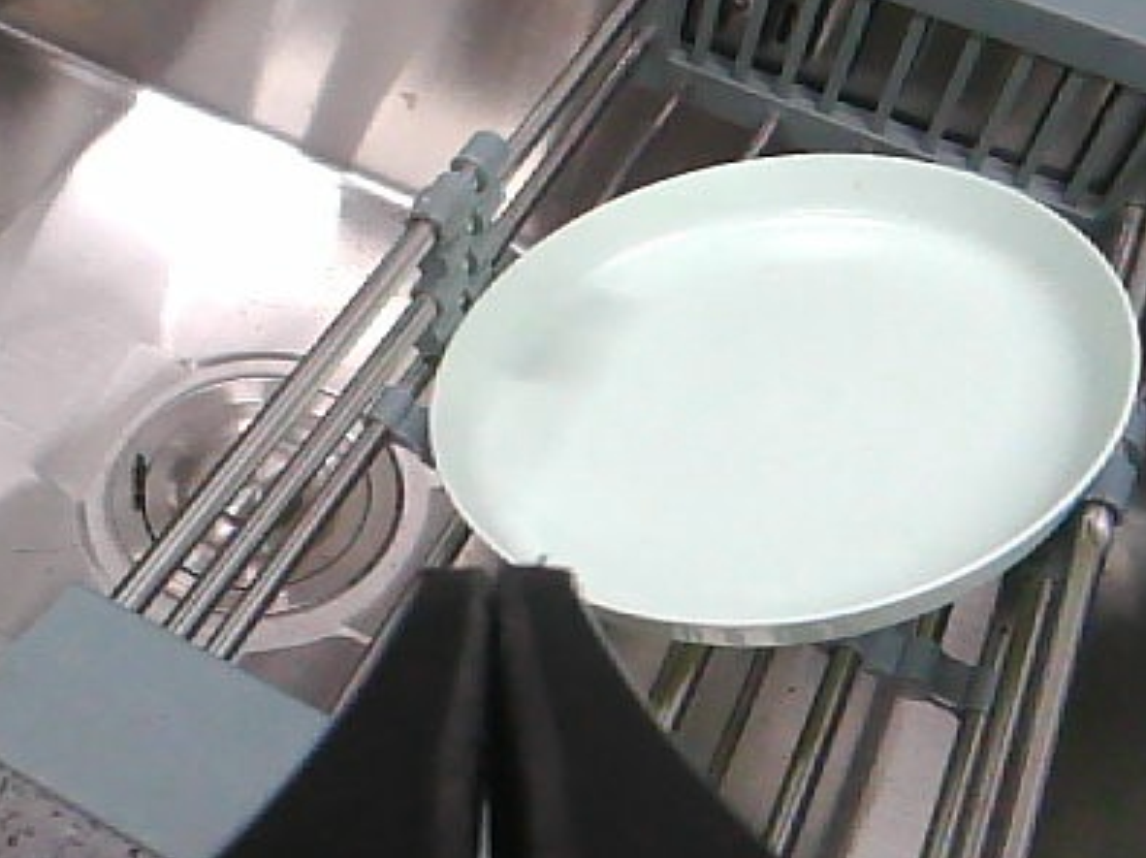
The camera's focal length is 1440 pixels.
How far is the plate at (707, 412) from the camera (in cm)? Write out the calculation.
Real size ≈ 17.7 cm
Edge pixels: (437, 454), (1138, 346)
Apparent size = √((1138 − 437)² + (454 − 346)²) = 709 px
Depth = focal length × real size / apparent size = 1440 × 17.7 / 709 = 35.9 cm
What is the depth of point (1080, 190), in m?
0.489
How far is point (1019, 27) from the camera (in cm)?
45.8
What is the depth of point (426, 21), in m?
0.585
